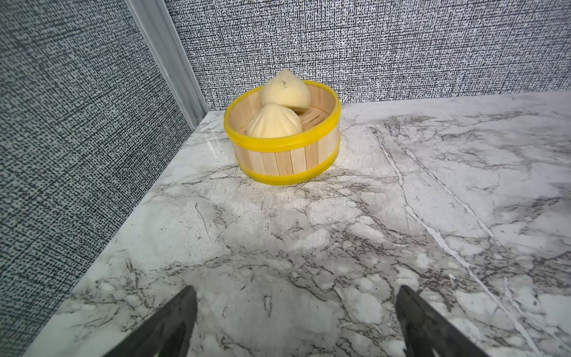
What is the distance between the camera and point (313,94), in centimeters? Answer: 29.6 cm
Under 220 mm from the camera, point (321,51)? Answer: no
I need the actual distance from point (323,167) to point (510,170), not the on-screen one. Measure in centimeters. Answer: 21.4 cm
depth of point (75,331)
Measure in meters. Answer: 0.169 m
